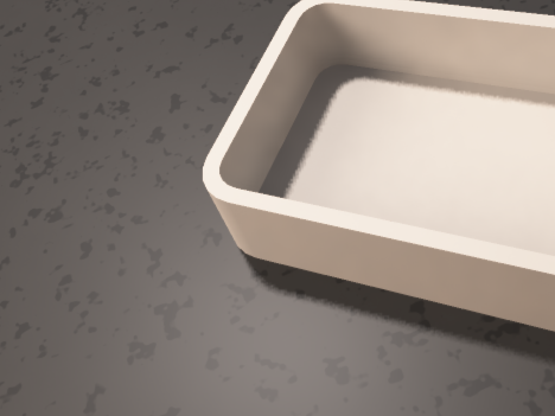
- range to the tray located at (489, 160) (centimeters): 27
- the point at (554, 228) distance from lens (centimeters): 25
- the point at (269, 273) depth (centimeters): 27
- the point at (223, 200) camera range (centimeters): 25
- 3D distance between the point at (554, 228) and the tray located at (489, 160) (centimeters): 4
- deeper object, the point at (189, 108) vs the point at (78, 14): point at (78, 14)
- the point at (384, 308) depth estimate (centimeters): 25
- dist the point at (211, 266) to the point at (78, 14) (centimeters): 18
